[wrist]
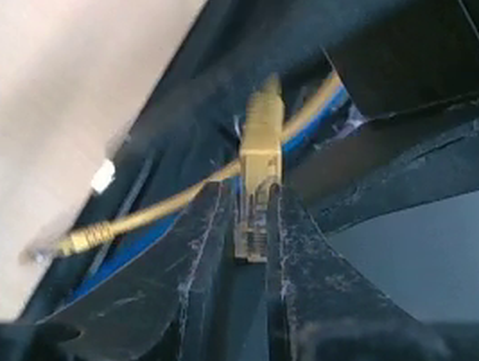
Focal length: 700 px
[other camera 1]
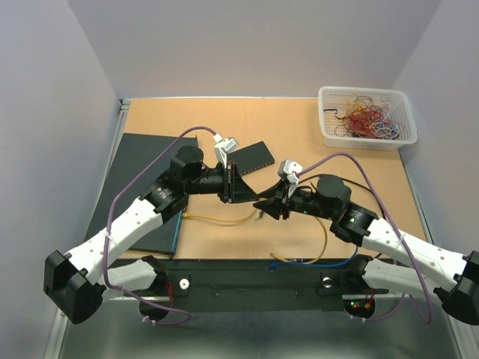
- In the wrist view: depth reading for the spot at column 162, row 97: 46.9 cm.
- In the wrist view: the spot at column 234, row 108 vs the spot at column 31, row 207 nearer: The spot at column 234, row 108.
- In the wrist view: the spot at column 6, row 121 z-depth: 38.9 cm.
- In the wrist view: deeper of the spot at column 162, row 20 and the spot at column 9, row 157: The spot at column 162, row 20.
